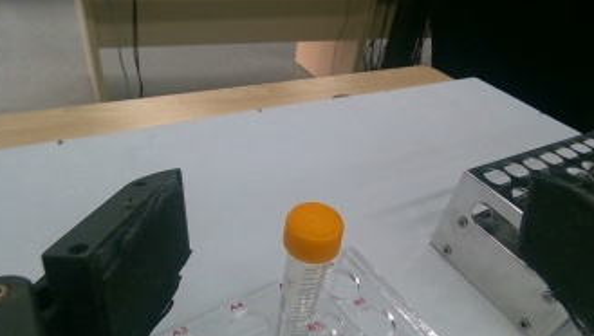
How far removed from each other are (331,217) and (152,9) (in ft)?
4.869

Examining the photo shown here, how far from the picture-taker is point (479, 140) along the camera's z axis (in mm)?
464

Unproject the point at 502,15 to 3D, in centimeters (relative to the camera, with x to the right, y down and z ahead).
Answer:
(64.6, -47.8, 121.5)

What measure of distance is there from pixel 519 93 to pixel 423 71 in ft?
2.316

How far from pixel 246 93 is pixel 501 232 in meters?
0.364

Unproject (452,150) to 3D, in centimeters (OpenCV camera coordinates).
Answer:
(17.5, -1.9, 43.4)

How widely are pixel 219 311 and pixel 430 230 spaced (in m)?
0.219

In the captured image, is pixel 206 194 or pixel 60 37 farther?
pixel 60 37

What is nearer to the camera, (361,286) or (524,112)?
(361,286)

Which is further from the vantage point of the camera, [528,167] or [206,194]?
[206,194]

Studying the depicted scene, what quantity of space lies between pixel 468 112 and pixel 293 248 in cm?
46.2

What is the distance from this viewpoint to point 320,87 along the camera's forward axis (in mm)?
565

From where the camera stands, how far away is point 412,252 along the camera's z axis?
0.979 feet

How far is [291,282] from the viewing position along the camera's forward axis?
14.7 cm

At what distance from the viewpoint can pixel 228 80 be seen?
82.31 inches

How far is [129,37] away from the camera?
142.2 centimetres

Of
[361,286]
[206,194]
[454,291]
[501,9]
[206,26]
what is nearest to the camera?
[361,286]

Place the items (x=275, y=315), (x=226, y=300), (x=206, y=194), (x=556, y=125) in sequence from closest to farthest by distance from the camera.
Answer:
(x=275, y=315)
(x=226, y=300)
(x=206, y=194)
(x=556, y=125)

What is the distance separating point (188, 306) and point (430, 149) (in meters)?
0.307

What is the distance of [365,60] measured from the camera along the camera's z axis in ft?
6.251

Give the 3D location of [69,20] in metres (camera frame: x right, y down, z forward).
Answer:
(-1.456, -0.943, 2.577)

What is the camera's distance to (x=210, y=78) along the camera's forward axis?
2.074 m

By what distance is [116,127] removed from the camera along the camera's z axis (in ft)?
1.367
